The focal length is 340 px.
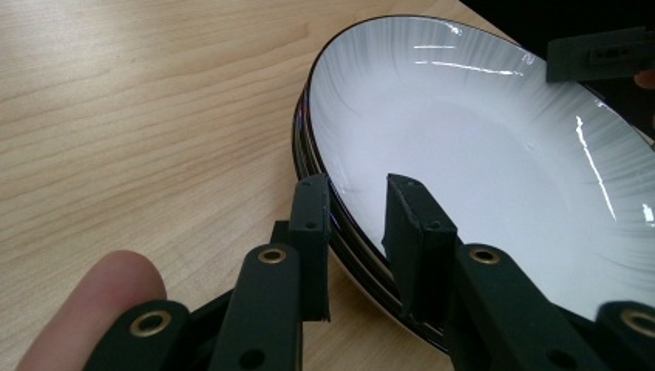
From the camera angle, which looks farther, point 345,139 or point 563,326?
point 345,139

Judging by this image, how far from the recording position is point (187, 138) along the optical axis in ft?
0.518

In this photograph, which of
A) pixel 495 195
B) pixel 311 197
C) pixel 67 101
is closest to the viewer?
pixel 311 197

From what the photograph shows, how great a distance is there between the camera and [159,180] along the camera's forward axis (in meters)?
0.142

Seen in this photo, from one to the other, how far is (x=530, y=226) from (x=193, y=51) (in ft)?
0.680

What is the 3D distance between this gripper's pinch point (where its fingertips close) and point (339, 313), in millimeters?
49

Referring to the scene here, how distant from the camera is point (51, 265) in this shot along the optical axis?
0.114 meters

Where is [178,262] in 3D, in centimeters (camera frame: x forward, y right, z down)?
(12.6, -5.6, 2.9)

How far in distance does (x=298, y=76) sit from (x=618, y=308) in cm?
18.4

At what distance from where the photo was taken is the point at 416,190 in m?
0.091

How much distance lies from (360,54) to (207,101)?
83 mm

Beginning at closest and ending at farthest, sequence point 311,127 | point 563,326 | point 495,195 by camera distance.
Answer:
point 563,326 → point 311,127 → point 495,195

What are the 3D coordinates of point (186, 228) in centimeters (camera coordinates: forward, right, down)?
(13.4, -5.6, 1.7)

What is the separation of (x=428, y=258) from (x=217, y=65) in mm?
168

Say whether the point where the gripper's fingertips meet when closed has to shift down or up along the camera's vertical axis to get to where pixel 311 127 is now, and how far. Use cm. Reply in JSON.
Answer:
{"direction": "up", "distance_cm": 2.6}

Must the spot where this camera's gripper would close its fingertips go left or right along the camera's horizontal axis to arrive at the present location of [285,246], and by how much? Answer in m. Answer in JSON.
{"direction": "left", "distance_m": 0.020}

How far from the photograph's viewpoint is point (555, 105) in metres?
0.200

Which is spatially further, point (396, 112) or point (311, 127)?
point (396, 112)

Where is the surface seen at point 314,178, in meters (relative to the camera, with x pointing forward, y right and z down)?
(0.098, -0.003, -0.002)

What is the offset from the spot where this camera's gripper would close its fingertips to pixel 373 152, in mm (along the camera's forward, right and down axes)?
(53, 13, -23)

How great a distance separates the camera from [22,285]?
108mm

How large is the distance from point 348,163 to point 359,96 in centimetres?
4.3

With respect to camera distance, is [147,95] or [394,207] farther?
[147,95]

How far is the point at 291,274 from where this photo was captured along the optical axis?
0.065m

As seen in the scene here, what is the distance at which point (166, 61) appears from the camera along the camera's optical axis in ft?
0.597

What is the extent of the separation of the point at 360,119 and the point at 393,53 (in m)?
0.047

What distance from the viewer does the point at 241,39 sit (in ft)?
0.693
